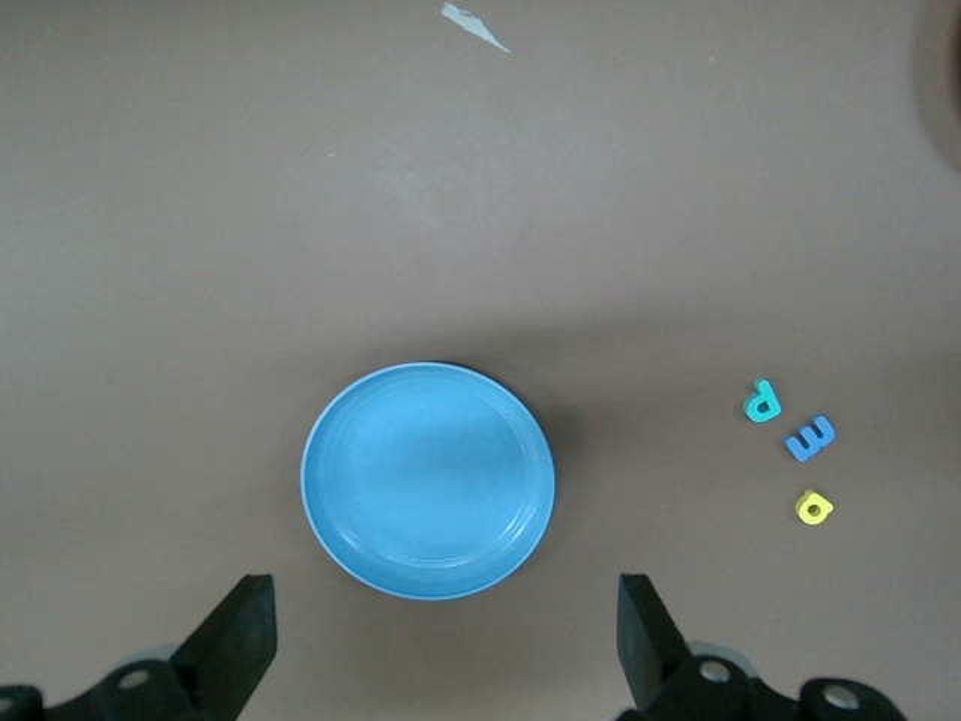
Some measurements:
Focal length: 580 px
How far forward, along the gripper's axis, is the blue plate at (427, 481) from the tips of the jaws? about 303 mm
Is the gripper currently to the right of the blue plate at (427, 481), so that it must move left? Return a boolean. true
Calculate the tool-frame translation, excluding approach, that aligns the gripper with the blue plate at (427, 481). 37 mm left, 57 mm down
